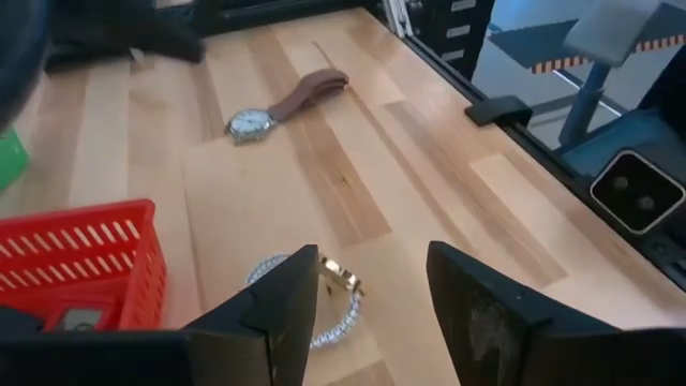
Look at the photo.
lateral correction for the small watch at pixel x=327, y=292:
left
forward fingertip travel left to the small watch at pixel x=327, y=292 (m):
0.085
